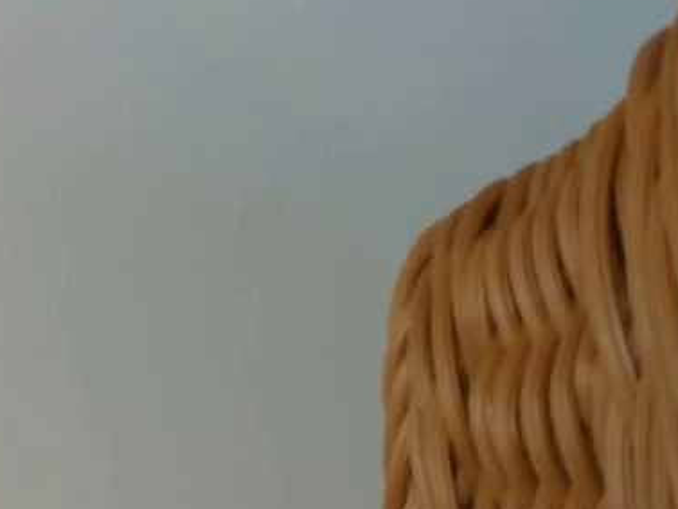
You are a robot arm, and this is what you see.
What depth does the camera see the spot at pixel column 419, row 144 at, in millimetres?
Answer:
408 mm.
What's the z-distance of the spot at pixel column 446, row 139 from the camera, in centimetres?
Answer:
41.7 cm.
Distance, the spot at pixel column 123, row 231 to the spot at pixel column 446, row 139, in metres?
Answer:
0.144 m.
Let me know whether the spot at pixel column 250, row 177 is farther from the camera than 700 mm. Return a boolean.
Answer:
False
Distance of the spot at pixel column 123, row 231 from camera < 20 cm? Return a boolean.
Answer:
False
